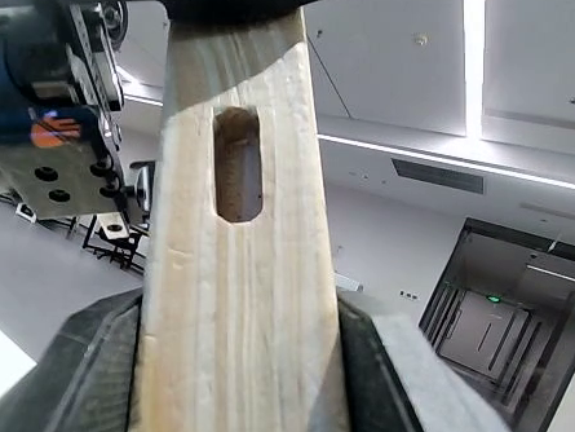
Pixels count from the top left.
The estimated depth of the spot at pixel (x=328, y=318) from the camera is 0.08 m.
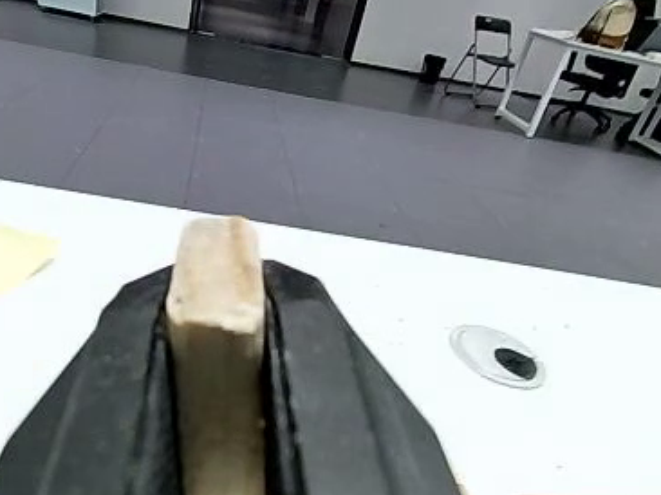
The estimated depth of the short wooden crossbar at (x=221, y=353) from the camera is 0.07 m.
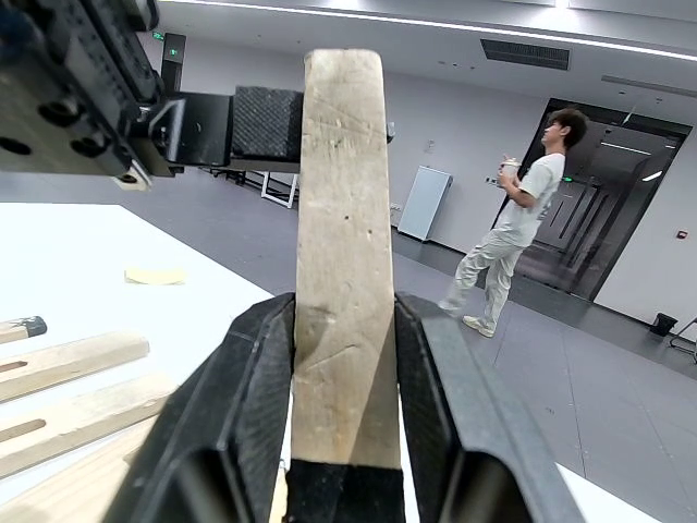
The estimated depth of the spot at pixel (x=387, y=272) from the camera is 0.10 m.
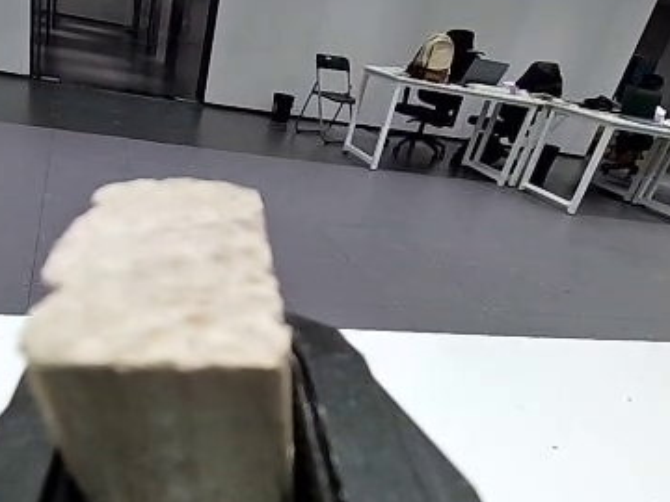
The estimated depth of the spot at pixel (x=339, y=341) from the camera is 0.07 m.
